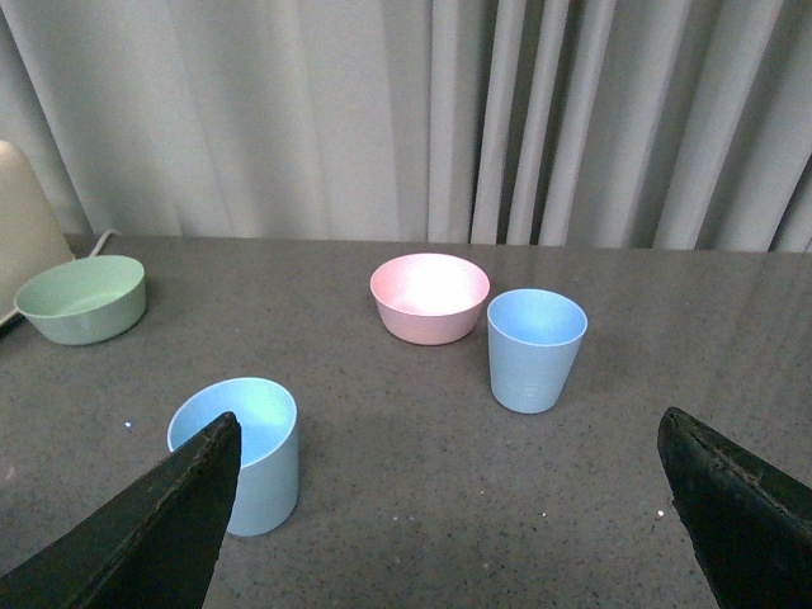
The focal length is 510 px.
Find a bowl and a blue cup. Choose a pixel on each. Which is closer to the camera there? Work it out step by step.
Bowl: pixel (429, 294), depth ≈ 56.0 cm
Blue cup: pixel (537, 326), depth ≈ 43.6 cm
Depths: 43.6 < 56.0
Closer to the camera: blue cup
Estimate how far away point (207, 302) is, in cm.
57.1
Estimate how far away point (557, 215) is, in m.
0.659
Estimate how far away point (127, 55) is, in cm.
59.6
